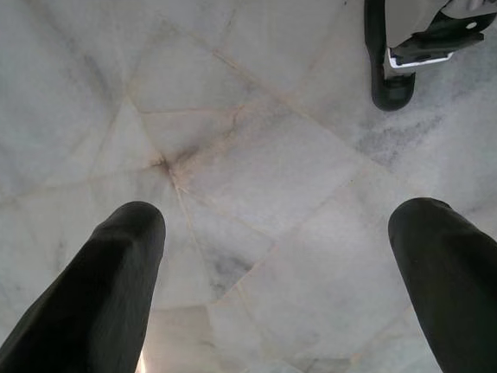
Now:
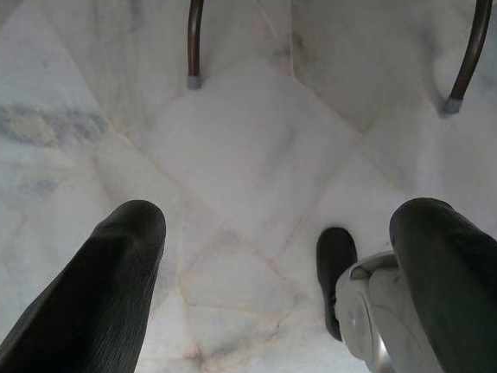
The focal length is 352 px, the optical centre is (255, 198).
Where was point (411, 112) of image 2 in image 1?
out of view
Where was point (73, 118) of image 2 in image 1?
out of view
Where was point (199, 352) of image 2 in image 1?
[163, 159]
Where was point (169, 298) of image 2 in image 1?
[123, 109]
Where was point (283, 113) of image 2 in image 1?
out of view
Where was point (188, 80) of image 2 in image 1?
out of view
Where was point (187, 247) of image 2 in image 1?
[126, 51]
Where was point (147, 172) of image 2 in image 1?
out of view
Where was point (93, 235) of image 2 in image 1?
on the gripper
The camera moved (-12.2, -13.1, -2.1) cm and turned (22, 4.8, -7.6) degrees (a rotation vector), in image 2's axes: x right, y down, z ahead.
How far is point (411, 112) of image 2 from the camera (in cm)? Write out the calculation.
Same point in image 1: out of view, so can't triangulate
Depth ~ 62.3 cm
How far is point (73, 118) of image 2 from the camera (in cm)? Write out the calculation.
Same point in image 1: out of view, so can't triangulate
Depth ~ 67.4 cm
